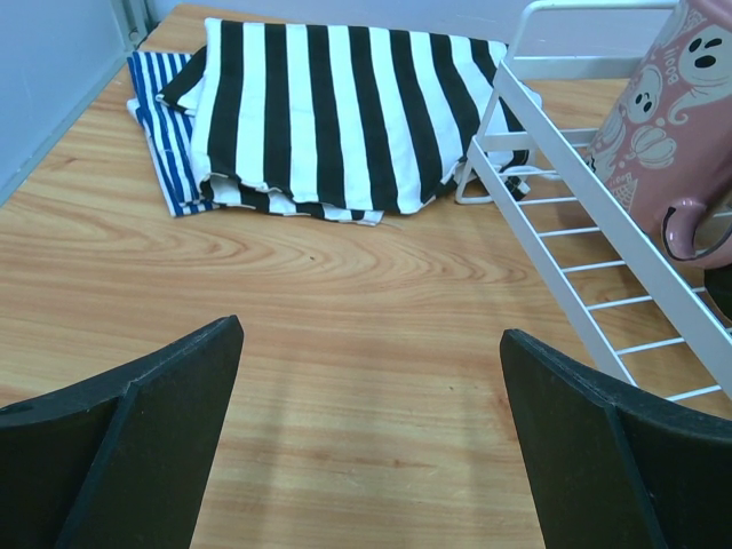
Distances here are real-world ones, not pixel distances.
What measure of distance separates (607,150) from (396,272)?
149mm

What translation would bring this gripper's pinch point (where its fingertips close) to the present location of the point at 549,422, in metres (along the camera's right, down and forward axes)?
(0.044, 0.017, -0.040)

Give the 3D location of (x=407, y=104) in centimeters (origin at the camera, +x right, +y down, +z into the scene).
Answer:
(2.9, -14.6, 37.4)

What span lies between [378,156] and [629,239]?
7.97 inches

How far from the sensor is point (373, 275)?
285 mm

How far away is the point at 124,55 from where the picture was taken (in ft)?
1.54

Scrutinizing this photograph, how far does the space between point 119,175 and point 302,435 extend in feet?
0.75

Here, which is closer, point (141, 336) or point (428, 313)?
point (141, 336)

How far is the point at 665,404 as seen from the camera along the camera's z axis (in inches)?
3.38

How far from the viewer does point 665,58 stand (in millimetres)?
224

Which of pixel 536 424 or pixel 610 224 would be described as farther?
pixel 610 224

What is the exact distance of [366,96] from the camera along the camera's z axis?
378 millimetres

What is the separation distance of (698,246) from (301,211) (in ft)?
0.82

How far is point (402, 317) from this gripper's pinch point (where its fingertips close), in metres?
0.12

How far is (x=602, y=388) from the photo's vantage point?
93 millimetres

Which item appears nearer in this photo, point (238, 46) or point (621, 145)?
point (621, 145)

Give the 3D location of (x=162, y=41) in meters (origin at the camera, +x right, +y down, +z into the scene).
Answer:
(-0.202, -0.227, 0.424)

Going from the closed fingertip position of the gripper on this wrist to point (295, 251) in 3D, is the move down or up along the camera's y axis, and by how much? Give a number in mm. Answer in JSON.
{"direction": "up", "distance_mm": 36}

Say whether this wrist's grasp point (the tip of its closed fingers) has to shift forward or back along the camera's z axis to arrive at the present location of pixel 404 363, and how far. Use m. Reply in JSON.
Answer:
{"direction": "forward", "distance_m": 0.100}

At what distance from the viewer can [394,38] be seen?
417mm

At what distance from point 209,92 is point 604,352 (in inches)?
13.17

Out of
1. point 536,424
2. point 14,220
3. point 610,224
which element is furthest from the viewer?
point 14,220

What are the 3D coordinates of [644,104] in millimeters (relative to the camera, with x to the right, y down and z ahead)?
(147, -94, 240)

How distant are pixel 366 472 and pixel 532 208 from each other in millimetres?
234

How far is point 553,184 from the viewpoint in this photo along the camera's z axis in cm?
35.9

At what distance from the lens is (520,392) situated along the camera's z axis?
0.426ft

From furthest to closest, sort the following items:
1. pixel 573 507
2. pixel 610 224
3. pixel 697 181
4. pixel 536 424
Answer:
pixel 697 181 → pixel 610 224 → pixel 536 424 → pixel 573 507
